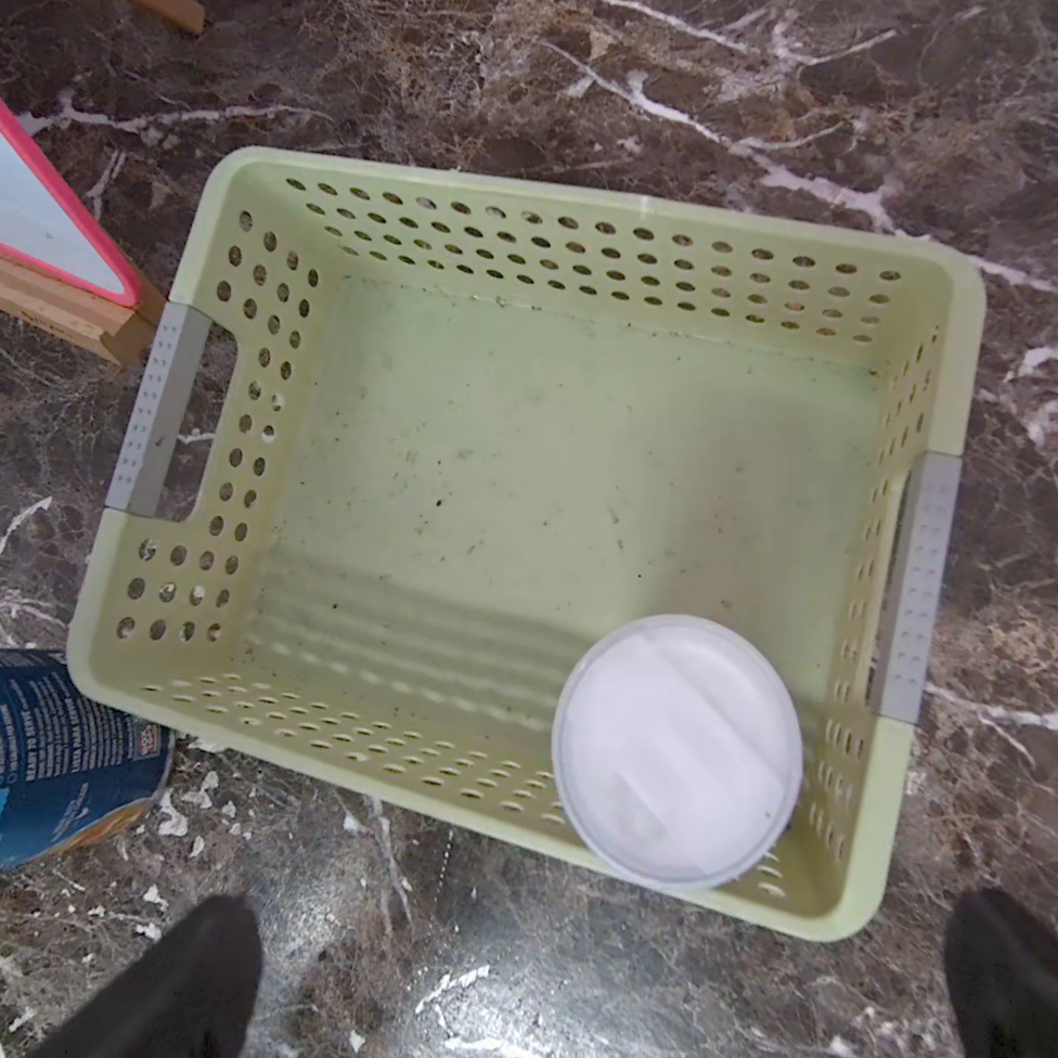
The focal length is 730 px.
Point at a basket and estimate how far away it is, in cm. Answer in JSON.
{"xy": [582, 410], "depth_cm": 33.9}
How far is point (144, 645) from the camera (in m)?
0.293
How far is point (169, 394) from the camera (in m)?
0.281
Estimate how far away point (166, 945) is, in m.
0.082
